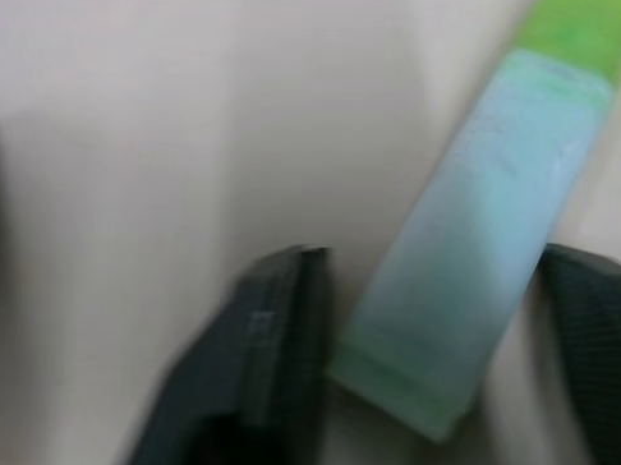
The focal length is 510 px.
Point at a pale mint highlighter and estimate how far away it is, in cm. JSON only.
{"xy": [436, 308], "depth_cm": 8.1}
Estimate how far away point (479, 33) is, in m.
0.12
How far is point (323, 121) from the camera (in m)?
0.12
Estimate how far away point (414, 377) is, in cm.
7.8
